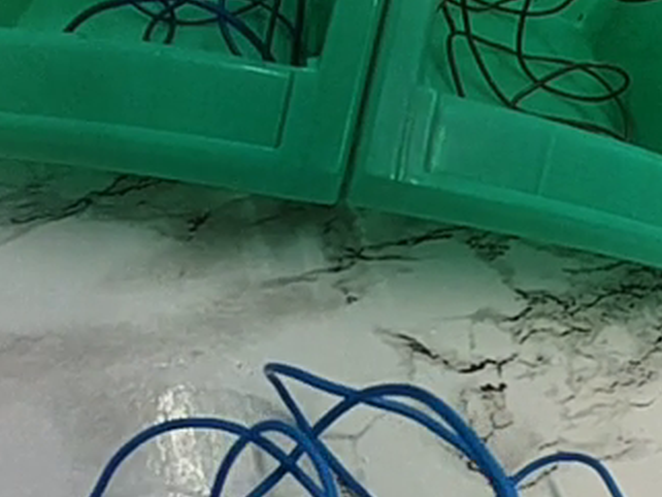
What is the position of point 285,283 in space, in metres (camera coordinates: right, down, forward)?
(-0.011, 0.008, 0.170)

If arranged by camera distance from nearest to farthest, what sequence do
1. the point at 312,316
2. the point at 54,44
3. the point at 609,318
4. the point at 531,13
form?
the point at 54,44, the point at 312,316, the point at 609,318, the point at 531,13

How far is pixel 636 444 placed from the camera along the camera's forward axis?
159 mm

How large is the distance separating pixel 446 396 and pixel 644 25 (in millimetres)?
171

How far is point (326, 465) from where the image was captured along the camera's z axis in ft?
0.464

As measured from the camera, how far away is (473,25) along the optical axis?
26.6 centimetres

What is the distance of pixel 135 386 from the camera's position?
144 millimetres

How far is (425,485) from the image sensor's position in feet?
0.467

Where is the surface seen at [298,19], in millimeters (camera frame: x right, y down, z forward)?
(-13, -81, 240)

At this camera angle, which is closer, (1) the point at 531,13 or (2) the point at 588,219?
(2) the point at 588,219

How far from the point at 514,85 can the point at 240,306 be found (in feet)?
0.462

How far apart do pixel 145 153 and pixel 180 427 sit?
0.190 feet

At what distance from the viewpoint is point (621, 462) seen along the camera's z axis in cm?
15.5

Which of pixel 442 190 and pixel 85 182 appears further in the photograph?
pixel 85 182

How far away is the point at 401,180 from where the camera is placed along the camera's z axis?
0.150 metres

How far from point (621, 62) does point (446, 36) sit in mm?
70

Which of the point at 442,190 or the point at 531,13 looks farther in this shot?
the point at 531,13

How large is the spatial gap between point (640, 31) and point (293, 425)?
0.199 meters

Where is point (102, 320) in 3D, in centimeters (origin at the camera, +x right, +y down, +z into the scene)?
(-5.2, 1.5, 15.3)

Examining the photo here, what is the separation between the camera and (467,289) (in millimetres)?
181

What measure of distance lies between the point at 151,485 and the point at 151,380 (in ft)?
0.078

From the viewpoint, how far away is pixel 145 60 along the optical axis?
14.3cm

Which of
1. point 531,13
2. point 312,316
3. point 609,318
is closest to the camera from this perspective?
point 312,316
